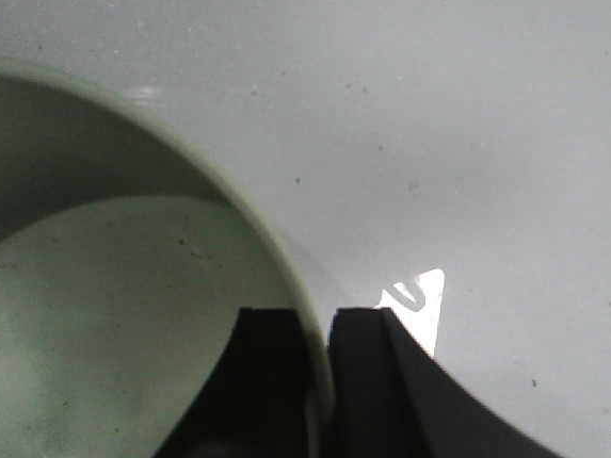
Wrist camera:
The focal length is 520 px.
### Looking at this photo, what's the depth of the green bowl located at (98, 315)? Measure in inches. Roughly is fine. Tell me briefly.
6 inches from the camera.

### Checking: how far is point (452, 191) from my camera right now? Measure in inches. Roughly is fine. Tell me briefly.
Close to 6 inches.

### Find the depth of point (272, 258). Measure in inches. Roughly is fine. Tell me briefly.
6 inches.

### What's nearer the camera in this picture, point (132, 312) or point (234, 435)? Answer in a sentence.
Point (234, 435) sits closer.

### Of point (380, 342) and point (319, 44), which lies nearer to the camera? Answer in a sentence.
It looks like point (380, 342) is nearer.

